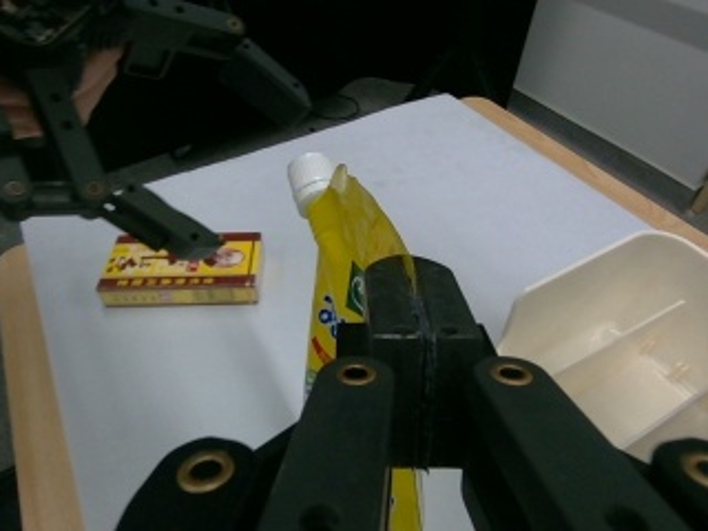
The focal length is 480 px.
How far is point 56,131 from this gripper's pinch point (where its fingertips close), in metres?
0.133

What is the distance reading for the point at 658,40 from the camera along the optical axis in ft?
4.102

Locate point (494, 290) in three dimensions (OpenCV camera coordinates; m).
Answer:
(0.114, 0.021, 0.388)

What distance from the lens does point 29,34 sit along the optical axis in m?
0.161

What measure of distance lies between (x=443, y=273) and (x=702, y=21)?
4.801 feet

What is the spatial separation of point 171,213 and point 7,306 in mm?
320

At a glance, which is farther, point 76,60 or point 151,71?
point 151,71

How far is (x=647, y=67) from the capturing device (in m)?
1.304

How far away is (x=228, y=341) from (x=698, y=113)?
1.428 metres

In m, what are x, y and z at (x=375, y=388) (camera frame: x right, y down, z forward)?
(0.003, 0.017, 0.068)

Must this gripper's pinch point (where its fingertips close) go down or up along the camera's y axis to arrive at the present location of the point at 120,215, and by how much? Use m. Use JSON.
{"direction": "up", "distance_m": 0.026}

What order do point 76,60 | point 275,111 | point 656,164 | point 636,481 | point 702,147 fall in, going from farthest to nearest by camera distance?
point 656,164
point 702,147
point 275,111
point 76,60
point 636,481

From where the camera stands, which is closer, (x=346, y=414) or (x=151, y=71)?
(x=346, y=414)

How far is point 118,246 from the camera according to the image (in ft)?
1.287

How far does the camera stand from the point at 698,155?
1.305 metres

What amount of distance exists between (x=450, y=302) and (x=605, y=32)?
159.5cm

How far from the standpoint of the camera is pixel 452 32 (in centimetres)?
145.0

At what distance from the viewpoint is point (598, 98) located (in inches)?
57.84

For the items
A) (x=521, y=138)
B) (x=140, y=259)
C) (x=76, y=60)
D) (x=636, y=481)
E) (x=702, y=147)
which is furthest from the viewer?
(x=702, y=147)

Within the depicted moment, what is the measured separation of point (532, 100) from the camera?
166.6 centimetres

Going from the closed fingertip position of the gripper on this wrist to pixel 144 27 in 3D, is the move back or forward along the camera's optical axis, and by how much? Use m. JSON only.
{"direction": "forward", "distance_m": 0.079}

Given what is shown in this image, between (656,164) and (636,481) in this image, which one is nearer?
(636,481)

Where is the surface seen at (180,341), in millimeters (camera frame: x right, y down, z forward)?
(-128, 56, 356)

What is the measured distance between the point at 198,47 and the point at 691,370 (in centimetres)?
34.9

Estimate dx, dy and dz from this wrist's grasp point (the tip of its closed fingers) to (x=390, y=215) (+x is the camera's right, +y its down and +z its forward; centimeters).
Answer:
(2.4, -5.6, 34.2)

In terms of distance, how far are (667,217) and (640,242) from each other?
0.222 metres

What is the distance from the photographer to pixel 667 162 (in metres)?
1.379
